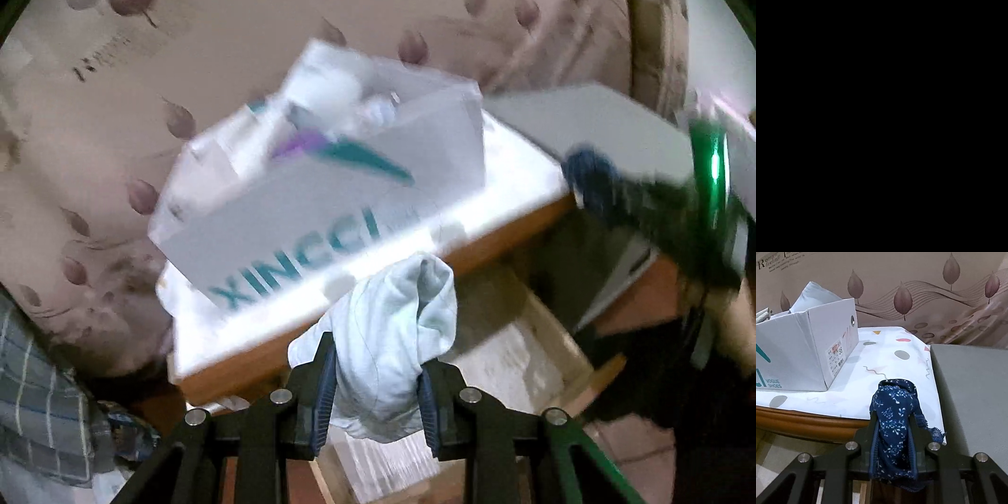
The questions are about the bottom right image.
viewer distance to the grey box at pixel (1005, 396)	21.5cm
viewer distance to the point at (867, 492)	22.0cm
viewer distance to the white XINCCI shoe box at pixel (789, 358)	18.9cm
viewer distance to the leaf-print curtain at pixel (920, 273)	36.7cm
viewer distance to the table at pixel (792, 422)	17.7cm
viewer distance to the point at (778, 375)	20.7cm
